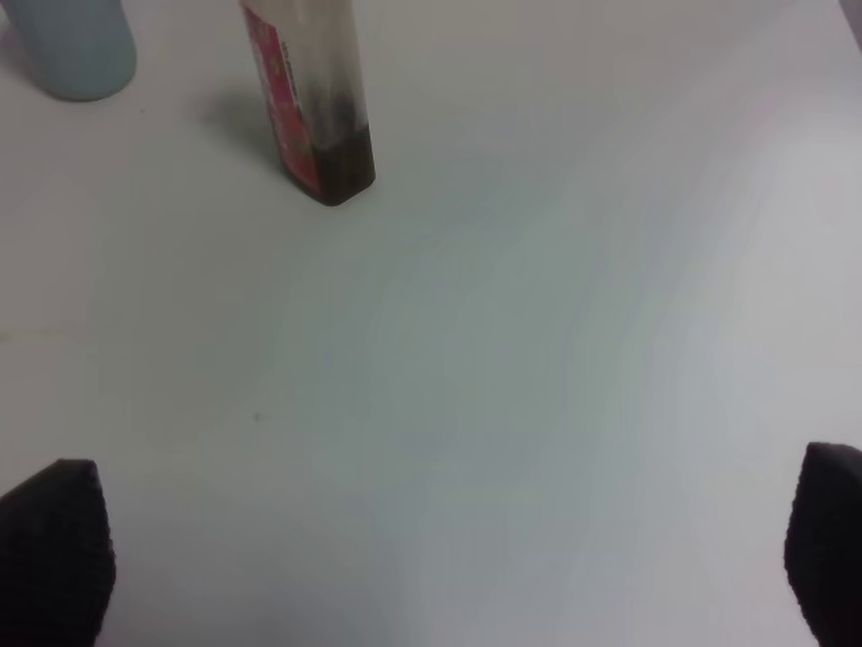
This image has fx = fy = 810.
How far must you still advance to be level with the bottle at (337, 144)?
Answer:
It's 33.5 cm.
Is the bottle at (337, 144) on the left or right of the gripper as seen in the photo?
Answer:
Should be left.
